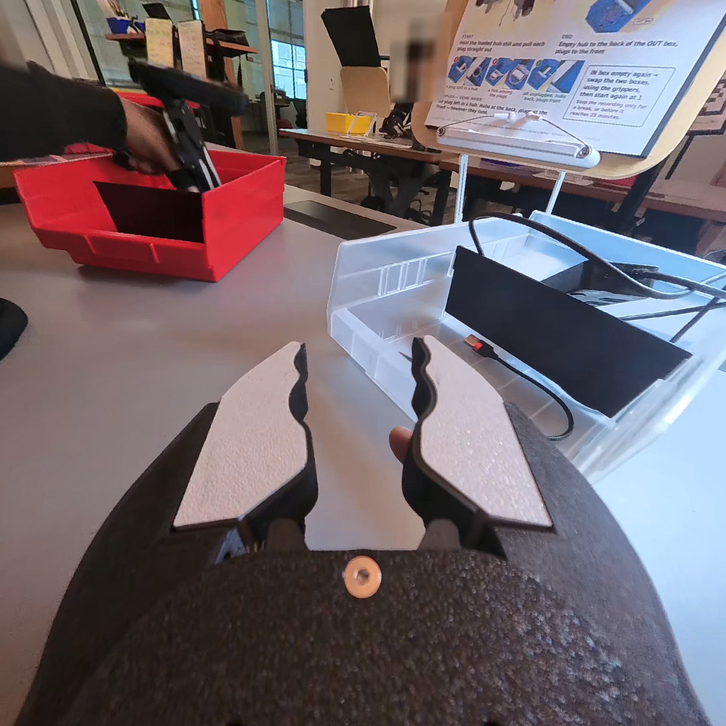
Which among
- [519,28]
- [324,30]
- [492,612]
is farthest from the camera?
[324,30]

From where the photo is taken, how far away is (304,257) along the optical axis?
46.5 centimetres

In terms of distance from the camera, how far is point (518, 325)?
0.28 metres

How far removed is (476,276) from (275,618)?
309mm

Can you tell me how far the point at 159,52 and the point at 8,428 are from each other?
130.97 inches

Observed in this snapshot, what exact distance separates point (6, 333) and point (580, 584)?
409 millimetres

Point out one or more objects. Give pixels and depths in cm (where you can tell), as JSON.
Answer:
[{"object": "clear bin", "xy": [393, 275]}, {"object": "black divider", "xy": [550, 338], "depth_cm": 26.1}, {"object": "red-tipped cable", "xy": [477, 346]}, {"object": "black hub", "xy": [601, 283], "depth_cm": 21.7}, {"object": "instruction stand", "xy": [550, 78], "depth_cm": 37.0}, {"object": "red bin", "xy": [157, 251], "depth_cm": 34.5}]

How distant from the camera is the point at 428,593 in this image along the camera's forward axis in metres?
0.05

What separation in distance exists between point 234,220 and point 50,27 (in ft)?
23.80

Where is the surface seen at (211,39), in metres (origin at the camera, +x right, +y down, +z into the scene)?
(-1.219, -2.595, 2.446)

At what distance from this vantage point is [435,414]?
0.09 meters

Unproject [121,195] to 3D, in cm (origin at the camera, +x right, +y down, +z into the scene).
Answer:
(-32.3, -22.4, 40.7)

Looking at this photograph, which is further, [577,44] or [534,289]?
[577,44]

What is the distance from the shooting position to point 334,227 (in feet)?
1.92

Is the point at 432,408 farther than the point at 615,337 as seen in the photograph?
No

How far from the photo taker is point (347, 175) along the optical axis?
4.70 m

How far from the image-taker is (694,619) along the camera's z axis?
153 millimetres

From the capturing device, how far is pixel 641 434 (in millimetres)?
121
